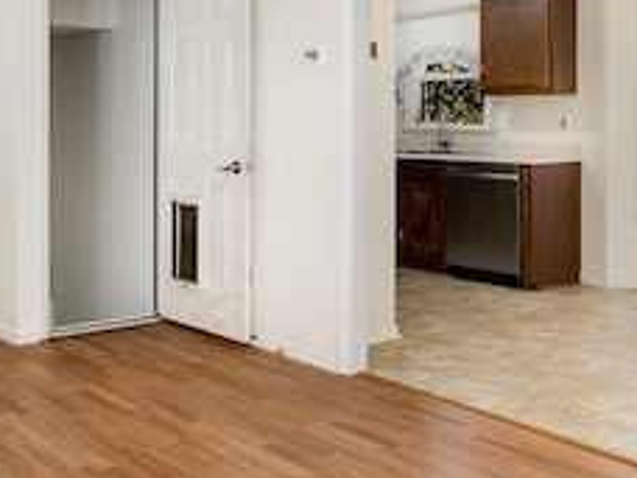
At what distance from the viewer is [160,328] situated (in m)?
5.43

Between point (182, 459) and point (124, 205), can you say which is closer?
point (182, 459)

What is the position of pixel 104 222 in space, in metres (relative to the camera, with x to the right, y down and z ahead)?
(-1.53, -0.12, 6.12)

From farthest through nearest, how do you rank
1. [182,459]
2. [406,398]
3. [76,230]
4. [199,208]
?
1. [76,230]
2. [199,208]
3. [406,398]
4. [182,459]

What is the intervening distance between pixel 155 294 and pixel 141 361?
1.00 m

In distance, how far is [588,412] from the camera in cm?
421

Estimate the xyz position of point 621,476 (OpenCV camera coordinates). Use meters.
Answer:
(1.05, 0.82, 3.51)

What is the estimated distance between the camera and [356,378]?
4.55m

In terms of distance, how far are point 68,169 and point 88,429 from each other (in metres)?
3.15

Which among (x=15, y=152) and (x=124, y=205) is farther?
(x=124, y=205)

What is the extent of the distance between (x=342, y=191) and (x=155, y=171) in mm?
1518

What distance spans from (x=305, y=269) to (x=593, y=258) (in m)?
3.47

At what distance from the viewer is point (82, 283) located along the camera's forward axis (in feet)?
21.1

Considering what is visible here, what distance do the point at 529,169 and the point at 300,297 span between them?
295 centimetres

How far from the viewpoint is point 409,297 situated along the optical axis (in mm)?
6685

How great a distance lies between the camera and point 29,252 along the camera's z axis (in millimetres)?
4892

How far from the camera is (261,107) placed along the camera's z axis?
4.95 metres

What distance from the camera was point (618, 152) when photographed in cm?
730

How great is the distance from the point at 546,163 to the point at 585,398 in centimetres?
318

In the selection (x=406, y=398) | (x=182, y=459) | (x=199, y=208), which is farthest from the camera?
(x=199, y=208)

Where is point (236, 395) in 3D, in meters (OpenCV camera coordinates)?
(-0.41, 0.71, 4.22)

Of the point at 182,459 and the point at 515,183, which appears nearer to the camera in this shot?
the point at 182,459

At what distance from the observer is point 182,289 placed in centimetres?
543
